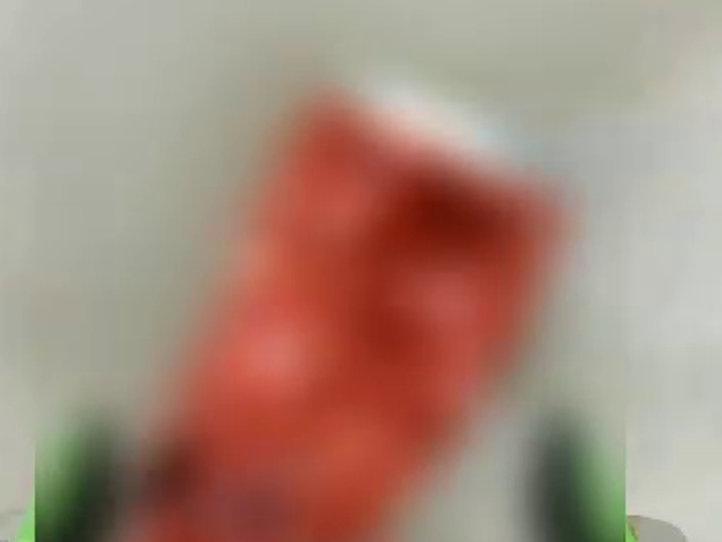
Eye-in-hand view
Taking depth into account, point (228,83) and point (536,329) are 9.1 centimetres apart.
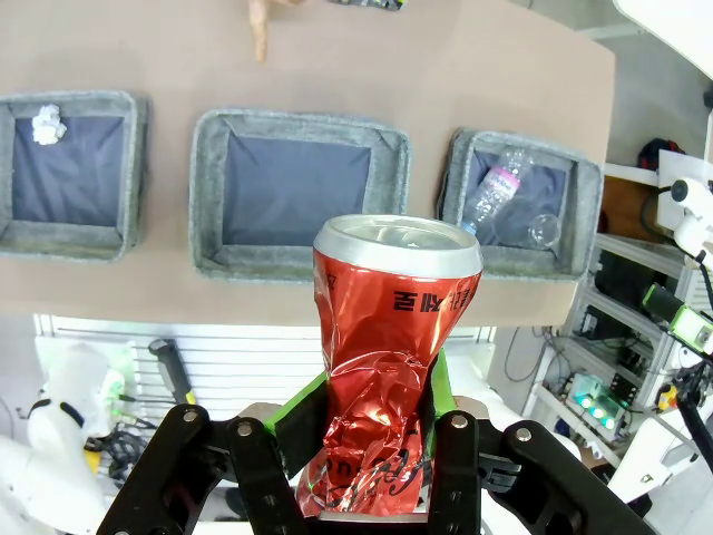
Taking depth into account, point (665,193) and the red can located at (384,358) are 153.0 centimetres apart.
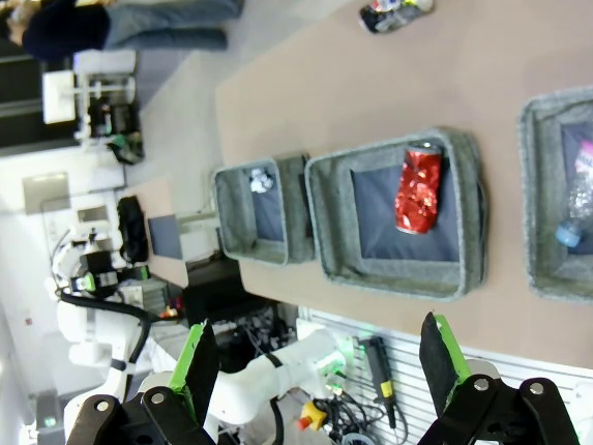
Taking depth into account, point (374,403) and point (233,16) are 243.4 centimetres apart.
